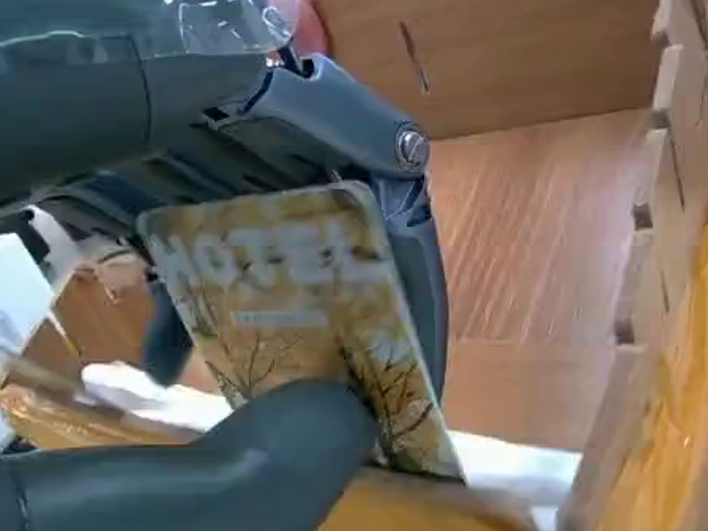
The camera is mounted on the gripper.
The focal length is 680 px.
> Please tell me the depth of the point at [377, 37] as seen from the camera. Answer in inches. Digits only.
9.5
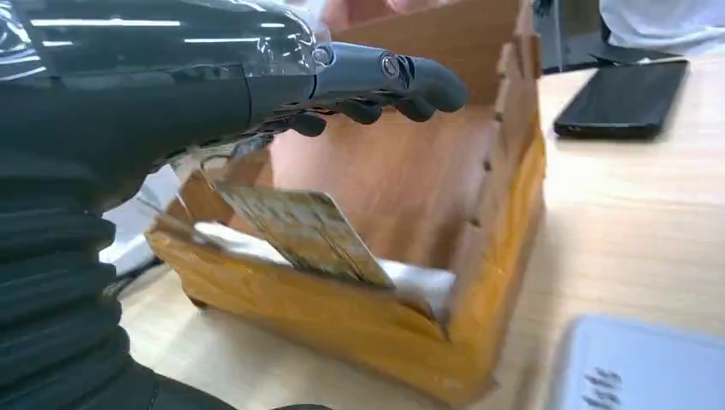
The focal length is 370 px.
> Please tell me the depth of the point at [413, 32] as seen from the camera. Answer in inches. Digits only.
8.3
